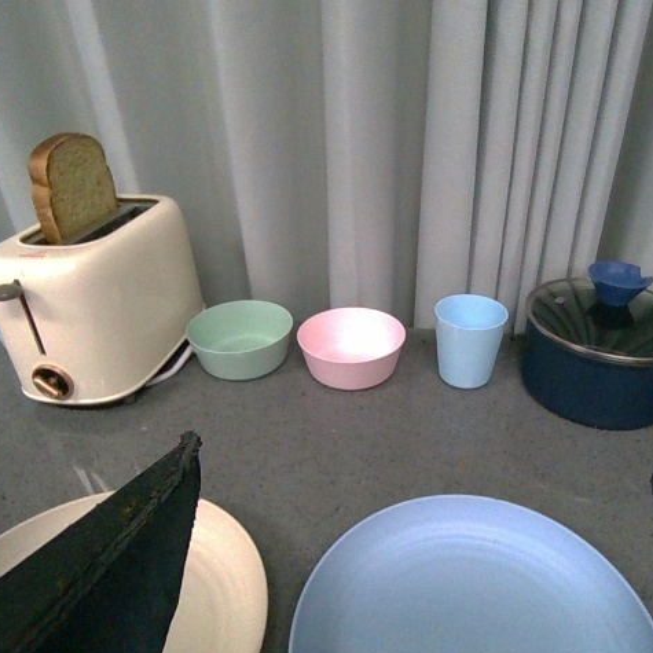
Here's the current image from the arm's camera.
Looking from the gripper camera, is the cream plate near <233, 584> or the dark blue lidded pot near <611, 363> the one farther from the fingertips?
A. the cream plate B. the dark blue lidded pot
B
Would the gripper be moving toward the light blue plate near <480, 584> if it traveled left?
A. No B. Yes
A
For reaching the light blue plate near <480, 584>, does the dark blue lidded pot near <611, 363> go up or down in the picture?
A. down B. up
A
